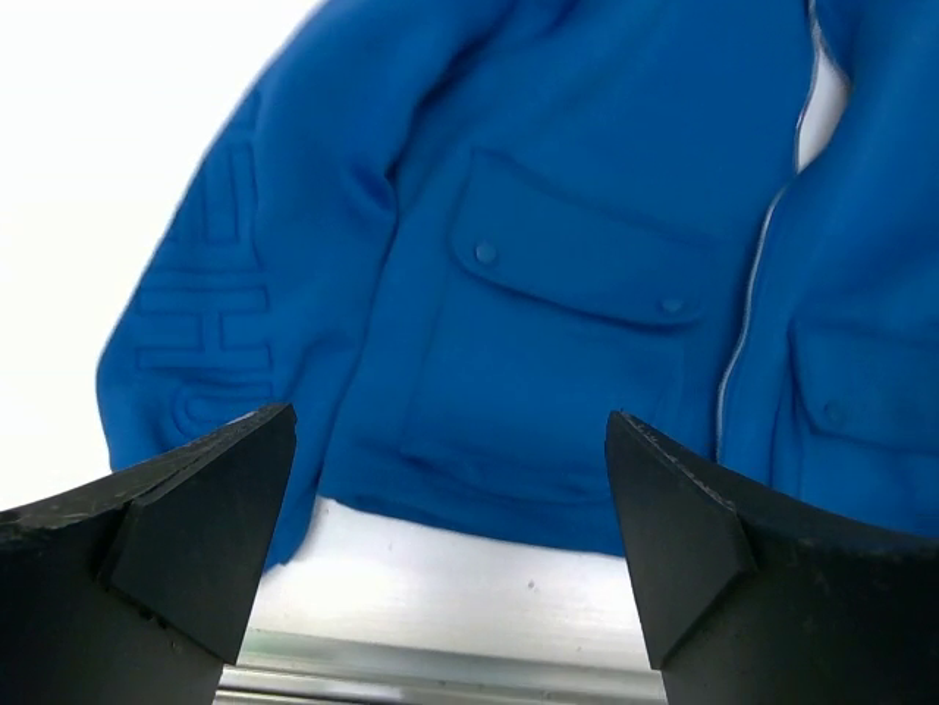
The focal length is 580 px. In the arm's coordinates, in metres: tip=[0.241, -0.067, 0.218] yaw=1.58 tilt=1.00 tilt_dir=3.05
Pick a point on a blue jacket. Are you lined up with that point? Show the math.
Blue jacket: at (477, 226)
Going straight down, the gripper lands at: (410, 421)
Offset right in the image ≈ 0.037 m
Offset up in the image ≈ 0.113 m
Image right, in the arm's axes = (cos(yaw), sin(yaw)) = (cos(1.58), sin(1.58)) = (-0.009, 1.000)
Image up, in the arm's axes = (-sin(yaw), cos(yaw)) = (-1.000, -0.009)
Move = offset right * image right + offset up * image up = 0.037 * (-0.009, 1.000) + 0.113 * (-1.000, -0.009) = (-0.113, 0.036) m
New position = tip + move = (0.241, -0.067) + (-0.113, 0.036) = (0.128, -0.031) m
Length of the move = sqrt((-0.113)^2 + 0.036^2) = 0.119 m
Lined up (within 0.02 m)? 0.119 >= 0.02, so no
